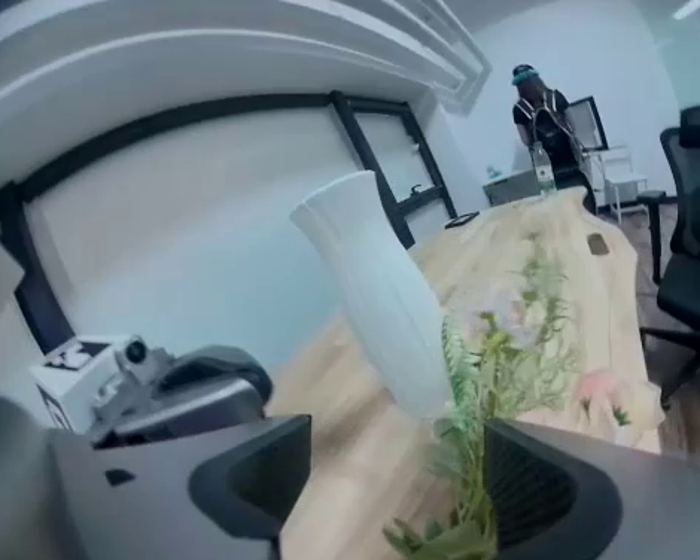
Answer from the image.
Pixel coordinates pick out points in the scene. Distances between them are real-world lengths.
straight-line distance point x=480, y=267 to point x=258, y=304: 89.3 centimetres
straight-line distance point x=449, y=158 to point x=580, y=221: 183.7 centimetres
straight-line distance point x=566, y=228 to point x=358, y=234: 57.7 centimetres
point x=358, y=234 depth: 18.3 centimetres
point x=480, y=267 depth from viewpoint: 46.6 centimetres
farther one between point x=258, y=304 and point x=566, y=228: point x=258, y=304
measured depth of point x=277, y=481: 5.8 centimetres
